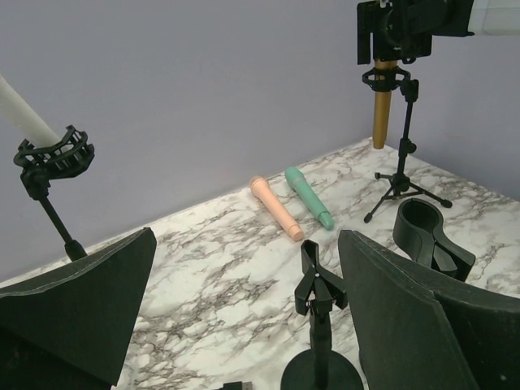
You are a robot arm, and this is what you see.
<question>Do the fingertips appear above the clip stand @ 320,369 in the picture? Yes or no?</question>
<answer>yes</answer>
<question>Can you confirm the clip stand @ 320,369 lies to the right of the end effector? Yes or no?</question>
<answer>yes</answer>
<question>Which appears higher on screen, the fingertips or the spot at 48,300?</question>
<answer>the fingertips</answer>
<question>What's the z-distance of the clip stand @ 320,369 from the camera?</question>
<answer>38 centimetres</answer>
